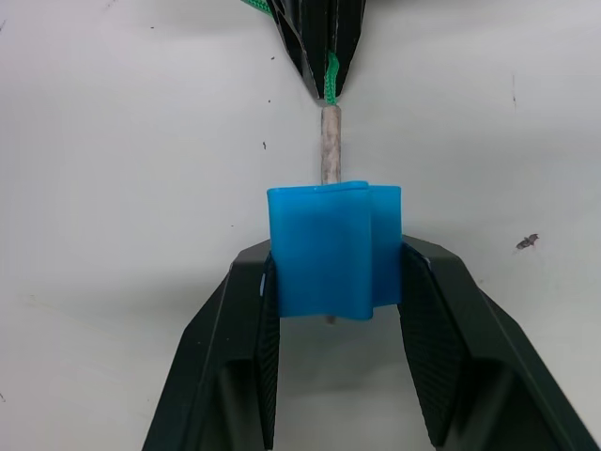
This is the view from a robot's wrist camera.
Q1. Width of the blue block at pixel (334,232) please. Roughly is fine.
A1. 3 centimetres

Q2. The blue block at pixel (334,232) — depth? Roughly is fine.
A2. 8 centimetres

